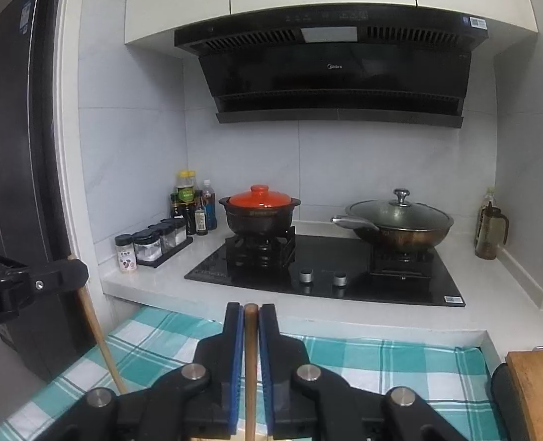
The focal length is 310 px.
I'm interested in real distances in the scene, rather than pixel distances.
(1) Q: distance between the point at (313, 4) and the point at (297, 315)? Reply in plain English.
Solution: Taking depth into account, the point at (313, 4) and the point at (297, 315) are 74.9 cm apart.
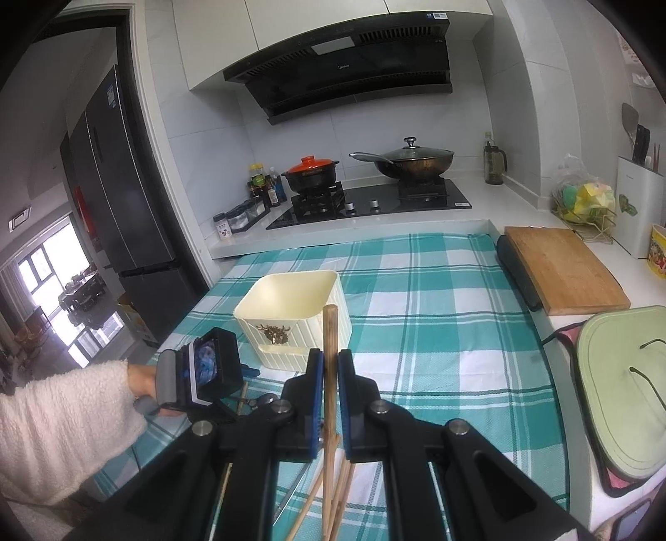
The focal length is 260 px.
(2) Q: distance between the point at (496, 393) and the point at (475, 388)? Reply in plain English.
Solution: Taking depth into account, the point at (496, 393) and the point at (475, 388) are 3.4 cm apart.
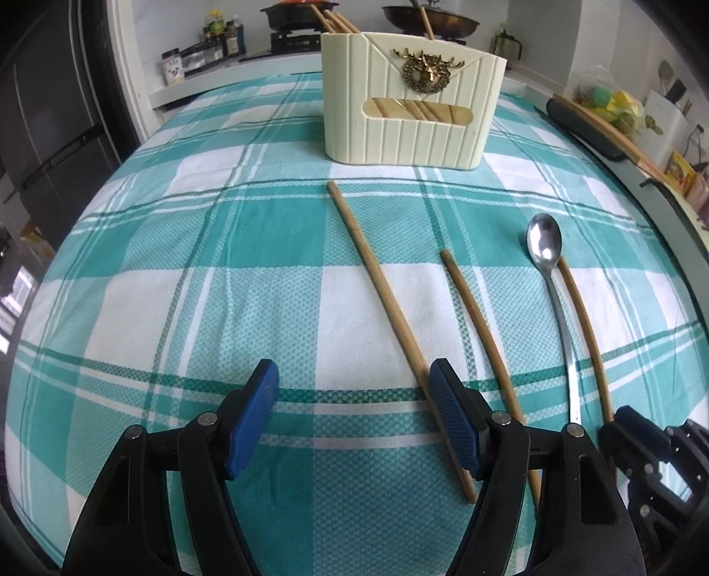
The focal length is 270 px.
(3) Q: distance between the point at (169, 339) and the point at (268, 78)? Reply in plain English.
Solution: Taking depth into account, the point at (169, 339) and the point at (268, 78) are 63.4 cm apart.
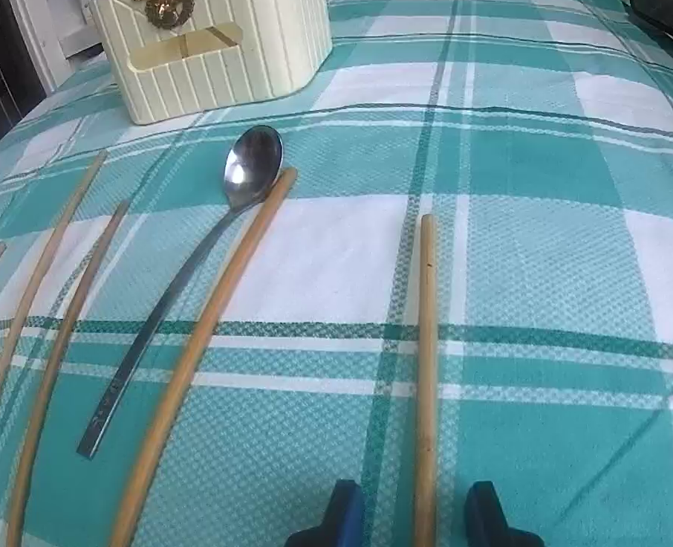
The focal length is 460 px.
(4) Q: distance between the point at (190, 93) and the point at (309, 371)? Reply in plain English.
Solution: Taking depth into account, the point at (190, 93) and the point at (309, 371) are 26.0 cm apart.
